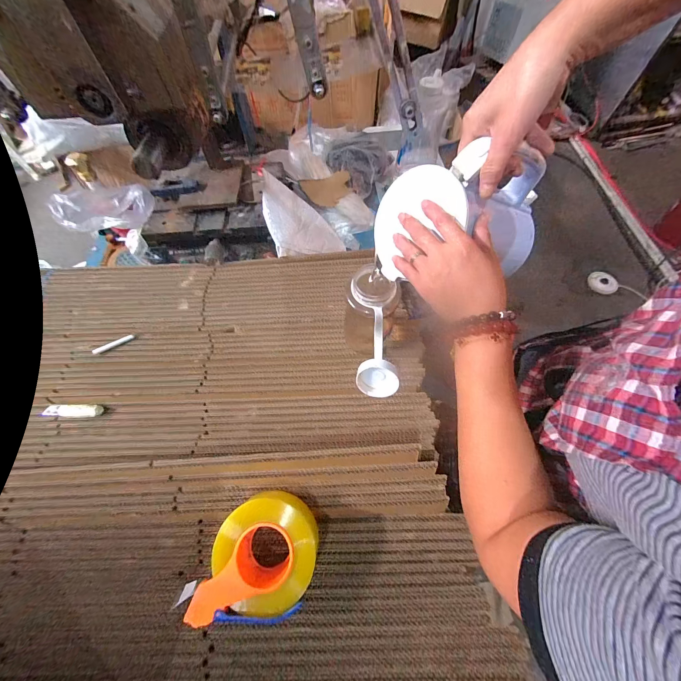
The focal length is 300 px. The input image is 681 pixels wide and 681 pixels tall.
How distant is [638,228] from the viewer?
1733 millimetres

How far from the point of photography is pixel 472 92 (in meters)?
1.756

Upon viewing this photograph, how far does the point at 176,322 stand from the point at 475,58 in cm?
250.7

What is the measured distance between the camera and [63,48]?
318 millimetres

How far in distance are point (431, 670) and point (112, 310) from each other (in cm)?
84.8

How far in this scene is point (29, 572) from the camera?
459 millimetres

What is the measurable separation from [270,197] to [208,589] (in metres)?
0.699

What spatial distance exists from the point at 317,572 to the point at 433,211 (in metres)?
0.514

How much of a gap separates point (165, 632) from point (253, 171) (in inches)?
36.55

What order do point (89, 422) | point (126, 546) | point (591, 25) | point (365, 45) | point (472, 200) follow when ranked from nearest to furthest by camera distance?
point (591, 25) → point (472, 200) → point (126, 546) → point (365, 45) → point (89, 422)

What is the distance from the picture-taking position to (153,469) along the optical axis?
47.7 centimetres

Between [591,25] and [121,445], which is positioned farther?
[121,445]

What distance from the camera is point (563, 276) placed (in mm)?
1626

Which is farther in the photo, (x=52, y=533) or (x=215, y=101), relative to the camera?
(x=52, y=533)

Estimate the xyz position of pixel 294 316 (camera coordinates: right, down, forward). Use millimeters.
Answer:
(-97, -50, 628)

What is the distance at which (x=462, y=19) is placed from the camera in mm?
1566

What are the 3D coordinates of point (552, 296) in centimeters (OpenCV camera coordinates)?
(114.1, -23.8, 159.3)

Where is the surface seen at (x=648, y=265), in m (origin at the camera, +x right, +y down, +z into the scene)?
(1.647, -0.401, 1.584)

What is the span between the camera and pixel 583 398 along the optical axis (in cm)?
23.0

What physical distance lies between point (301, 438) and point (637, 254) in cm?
213.0

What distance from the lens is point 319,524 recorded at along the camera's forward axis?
1.539 feet

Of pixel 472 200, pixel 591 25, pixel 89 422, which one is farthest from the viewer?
pixel 89 422

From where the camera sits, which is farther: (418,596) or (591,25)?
(418,596)
